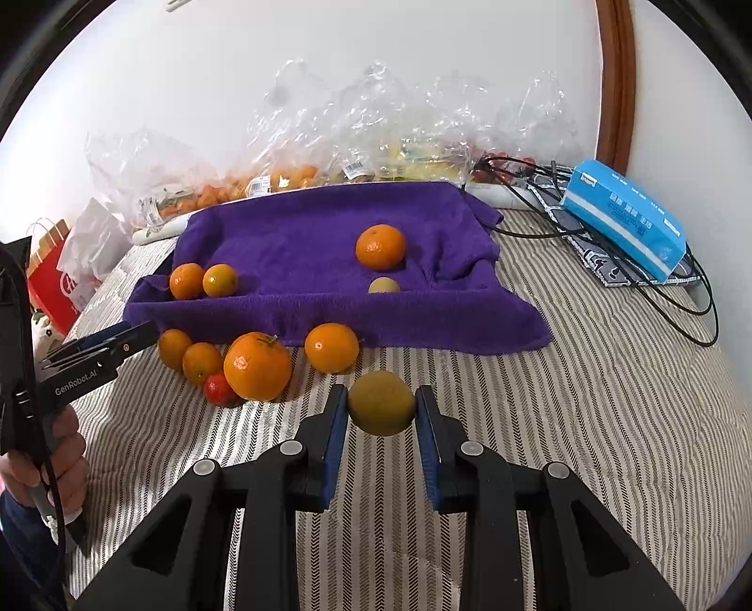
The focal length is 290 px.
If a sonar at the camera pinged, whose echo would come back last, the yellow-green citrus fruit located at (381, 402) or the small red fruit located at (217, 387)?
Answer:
the small red fruit
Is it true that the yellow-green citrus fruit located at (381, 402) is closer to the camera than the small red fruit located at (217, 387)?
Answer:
yes
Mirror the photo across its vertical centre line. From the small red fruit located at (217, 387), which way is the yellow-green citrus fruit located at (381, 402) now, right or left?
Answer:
left
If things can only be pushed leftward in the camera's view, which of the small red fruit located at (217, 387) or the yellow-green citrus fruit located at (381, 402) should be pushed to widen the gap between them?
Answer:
the small red fruit
